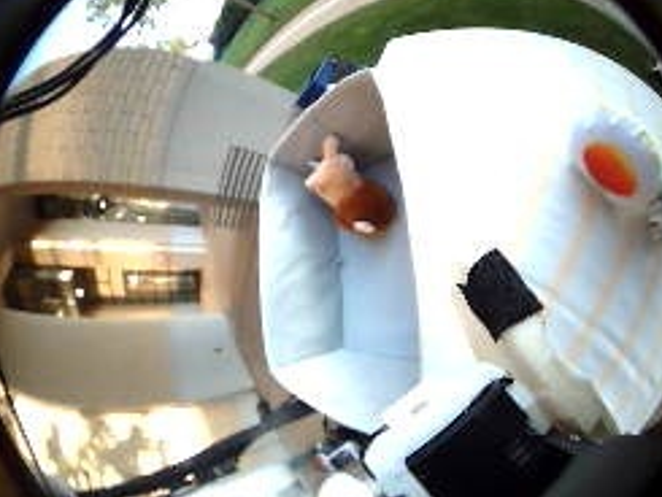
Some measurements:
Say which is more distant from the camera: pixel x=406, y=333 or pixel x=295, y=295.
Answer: Pixel x=295, y=295.
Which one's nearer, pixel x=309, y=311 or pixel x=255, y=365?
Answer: Pixel x=309, y=311.
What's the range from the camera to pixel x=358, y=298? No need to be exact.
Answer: Approx. 0.34 m.
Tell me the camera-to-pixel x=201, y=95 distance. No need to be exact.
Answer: Approx. 0.90 m.
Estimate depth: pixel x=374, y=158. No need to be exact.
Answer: Approx. 0.32 m.
